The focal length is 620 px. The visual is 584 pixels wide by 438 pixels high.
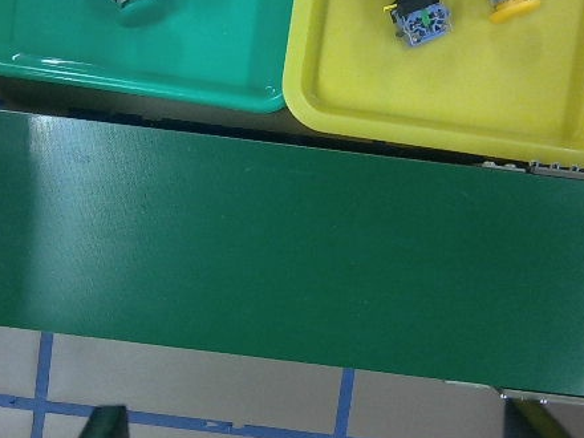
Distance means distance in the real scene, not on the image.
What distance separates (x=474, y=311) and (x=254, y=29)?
0.876 feet

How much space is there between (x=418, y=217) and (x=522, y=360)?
12.3 centimetres

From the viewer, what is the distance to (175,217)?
42.4 centimetres

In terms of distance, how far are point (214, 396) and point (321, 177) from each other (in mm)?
205

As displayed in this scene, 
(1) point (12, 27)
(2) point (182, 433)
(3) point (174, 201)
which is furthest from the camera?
(2) point (182, 433)

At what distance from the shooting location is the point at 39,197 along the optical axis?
0.419m

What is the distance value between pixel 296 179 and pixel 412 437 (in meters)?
0.240

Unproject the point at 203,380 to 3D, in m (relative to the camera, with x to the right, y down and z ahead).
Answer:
(-0.071, 0.129, 0.499)

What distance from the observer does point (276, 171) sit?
0.423 metres

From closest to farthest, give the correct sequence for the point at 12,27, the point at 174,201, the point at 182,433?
the point at 174,201
the point at 12,27
the point at 182,433

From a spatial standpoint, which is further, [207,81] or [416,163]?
[207,81]

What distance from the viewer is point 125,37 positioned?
0.476 m

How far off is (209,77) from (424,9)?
17.1cm

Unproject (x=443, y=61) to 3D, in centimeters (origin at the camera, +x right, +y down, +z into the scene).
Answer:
(12.0, -12.4, 48.8)

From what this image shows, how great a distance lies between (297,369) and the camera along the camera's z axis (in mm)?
502

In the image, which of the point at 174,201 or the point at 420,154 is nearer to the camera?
the point at 174,201

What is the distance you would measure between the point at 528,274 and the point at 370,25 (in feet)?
0.723

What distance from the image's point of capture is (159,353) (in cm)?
49.7

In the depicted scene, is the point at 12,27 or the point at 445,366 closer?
the point at 445,366

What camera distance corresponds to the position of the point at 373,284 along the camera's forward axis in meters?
0.431

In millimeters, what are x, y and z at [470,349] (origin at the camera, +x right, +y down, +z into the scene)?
(123, 90, 436)

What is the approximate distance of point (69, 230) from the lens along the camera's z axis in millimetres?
422

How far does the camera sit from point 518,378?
0.438 m
